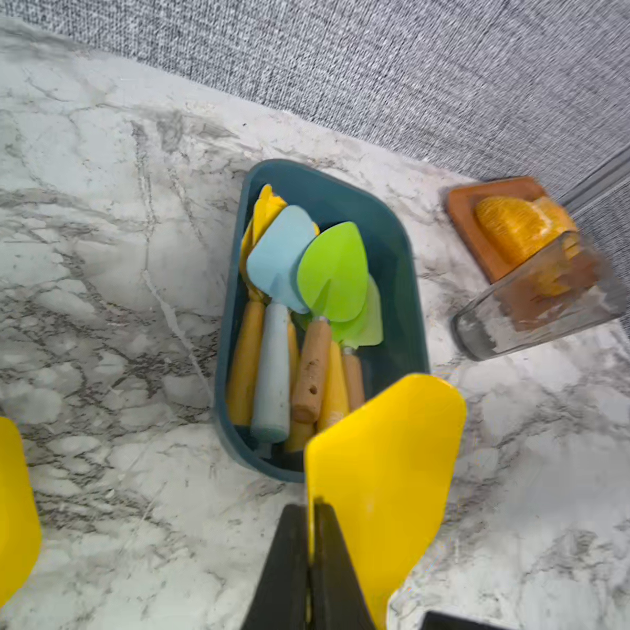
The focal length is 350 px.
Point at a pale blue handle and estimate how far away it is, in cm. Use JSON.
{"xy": [271, 408], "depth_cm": 22.3}
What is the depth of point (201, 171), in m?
0.333
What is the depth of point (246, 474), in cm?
24.7
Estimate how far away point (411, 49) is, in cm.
41.3
